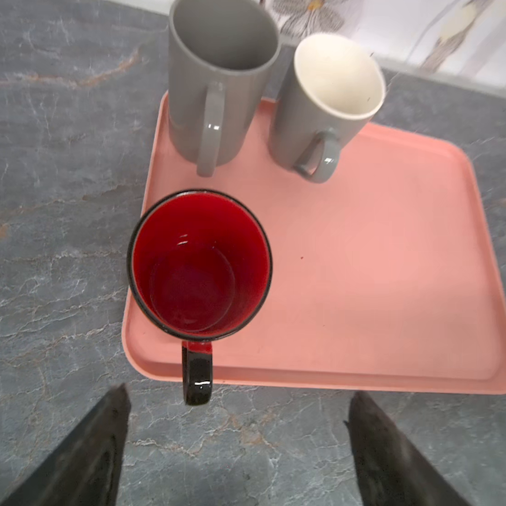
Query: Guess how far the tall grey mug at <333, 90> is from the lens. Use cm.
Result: 28.3 centimetres
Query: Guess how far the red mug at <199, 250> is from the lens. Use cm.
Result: 26.4 centimetres
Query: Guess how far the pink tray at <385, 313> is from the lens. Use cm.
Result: 29.8 centimetres
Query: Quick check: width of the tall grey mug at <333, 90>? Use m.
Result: 0.072 metres
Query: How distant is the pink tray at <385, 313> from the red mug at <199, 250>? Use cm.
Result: 18.9 centimetres
